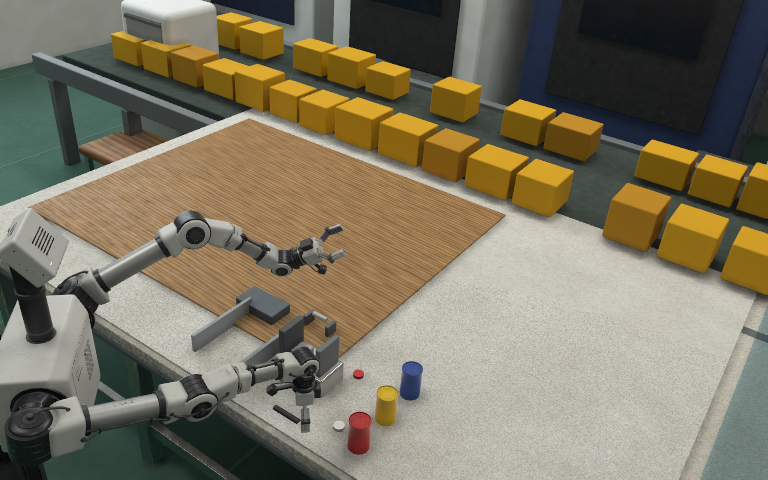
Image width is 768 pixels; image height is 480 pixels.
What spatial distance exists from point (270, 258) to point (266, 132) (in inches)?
74.88

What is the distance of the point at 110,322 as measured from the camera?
8.202 feet

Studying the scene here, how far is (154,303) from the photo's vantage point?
2.604m

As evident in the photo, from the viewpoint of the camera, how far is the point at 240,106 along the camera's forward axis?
14.006ft

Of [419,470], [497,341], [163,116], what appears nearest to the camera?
[419,470]

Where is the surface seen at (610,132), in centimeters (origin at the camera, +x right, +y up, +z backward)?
(177.3, 84.1, -548.4)

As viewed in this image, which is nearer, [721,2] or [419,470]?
[419,470]

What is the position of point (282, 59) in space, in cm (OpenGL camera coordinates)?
(-73.2, 130.2, -505.3)

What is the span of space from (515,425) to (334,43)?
494.3 cm

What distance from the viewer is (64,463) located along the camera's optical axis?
2.926 m

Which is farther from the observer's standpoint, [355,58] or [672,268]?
[355,58]

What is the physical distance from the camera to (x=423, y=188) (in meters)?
3.480

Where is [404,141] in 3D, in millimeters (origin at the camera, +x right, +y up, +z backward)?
(107, 512, -3643)

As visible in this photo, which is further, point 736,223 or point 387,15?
point 387,15

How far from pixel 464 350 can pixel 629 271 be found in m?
0.946

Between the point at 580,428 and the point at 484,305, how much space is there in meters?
0.654

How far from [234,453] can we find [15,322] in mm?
1483

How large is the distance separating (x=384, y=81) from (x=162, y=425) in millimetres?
2542

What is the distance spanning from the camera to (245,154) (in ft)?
12.047

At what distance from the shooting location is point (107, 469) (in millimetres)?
2914

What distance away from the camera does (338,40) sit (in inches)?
252.13

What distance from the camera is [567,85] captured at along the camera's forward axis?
5502 mm

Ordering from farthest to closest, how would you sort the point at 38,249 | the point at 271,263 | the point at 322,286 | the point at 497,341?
the point at 322,286
the point at 497,341
the point at 271,263
the point at 38,249
